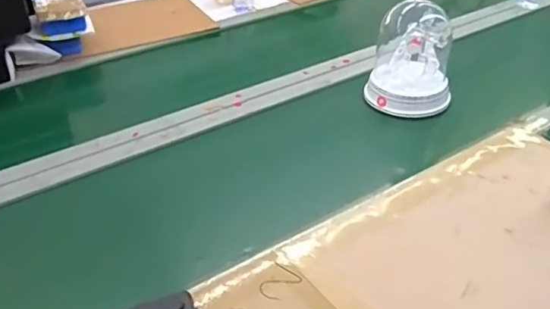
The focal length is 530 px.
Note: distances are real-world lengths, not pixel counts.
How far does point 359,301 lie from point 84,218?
383 mm

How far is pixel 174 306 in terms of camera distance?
1.893 ft

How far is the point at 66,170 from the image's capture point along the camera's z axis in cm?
85.0

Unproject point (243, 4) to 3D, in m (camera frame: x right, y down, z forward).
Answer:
(-0.083, -0.399, 1.411)

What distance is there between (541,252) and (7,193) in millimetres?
749

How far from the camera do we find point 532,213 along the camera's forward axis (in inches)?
28.49

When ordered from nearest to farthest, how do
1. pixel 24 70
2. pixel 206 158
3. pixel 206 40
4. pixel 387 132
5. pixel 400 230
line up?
pixel 400 230, pixel 206 158, pixel 387 132, pixel 24 70, pixel 206 40

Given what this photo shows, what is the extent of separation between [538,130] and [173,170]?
0.600 metres

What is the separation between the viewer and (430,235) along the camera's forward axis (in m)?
0.688

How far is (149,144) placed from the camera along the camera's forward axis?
89.6 cm

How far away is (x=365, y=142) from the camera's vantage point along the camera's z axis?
92.0cm

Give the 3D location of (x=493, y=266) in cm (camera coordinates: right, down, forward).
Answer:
(26.4, 13.5, 64.7)

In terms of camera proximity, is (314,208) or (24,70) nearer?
(314,208)

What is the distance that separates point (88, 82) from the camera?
1195 millimetres

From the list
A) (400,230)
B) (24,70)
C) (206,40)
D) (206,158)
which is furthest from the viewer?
(206,40)

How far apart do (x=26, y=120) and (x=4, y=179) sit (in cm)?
29.6

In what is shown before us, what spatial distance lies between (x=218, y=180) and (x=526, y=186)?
1.499 feet

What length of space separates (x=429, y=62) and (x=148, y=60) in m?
0.652

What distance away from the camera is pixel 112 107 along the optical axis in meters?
1.236

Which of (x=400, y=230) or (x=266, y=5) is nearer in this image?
(x=400, y=230)

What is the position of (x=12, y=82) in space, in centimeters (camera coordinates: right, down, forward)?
(-54.7, -15.0, 111.2)

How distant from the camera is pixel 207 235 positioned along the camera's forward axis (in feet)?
2.685
